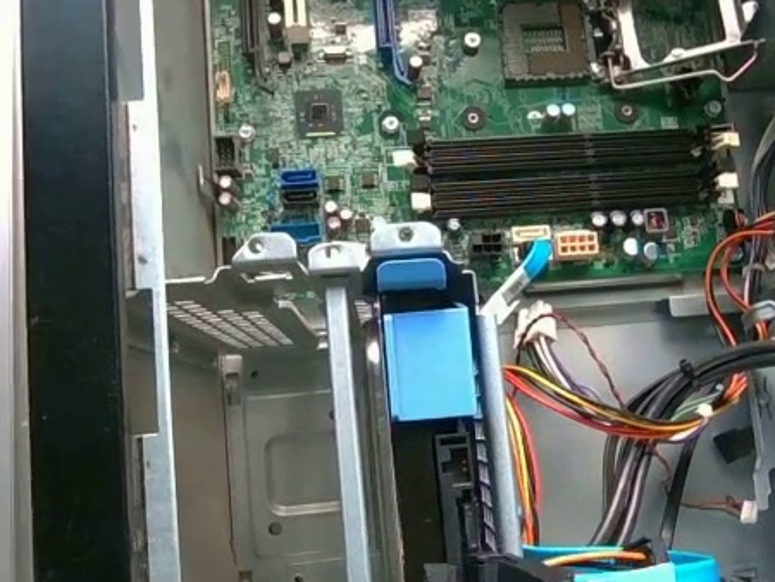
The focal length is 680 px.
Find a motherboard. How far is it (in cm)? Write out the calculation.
Position in the image: (407, 69)
Endpoints: (214, 99), (722, 99)
Span in the image = 722 - 214 = 508 px
Actual span ≈ 24.4 cm
Depth = focal length · actual span / span in the image = 680 · 24.4 / 508 = 32.7 cm
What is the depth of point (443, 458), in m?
0.166
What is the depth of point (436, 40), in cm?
32.9
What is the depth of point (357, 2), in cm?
33.0
